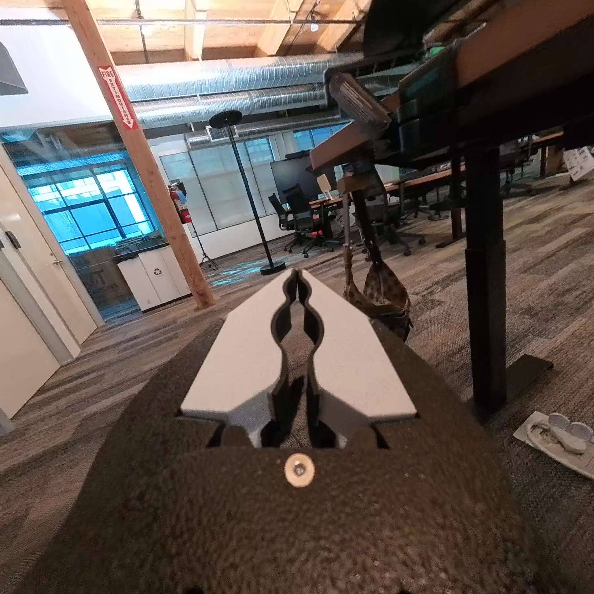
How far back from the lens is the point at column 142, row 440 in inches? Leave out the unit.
2.3
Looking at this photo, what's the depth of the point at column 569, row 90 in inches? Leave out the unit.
8.9
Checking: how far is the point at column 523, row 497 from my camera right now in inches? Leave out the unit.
21.7
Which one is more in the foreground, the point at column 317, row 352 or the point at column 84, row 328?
point at column 317, row 352
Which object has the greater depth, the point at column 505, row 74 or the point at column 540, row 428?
point at column 540, row 428
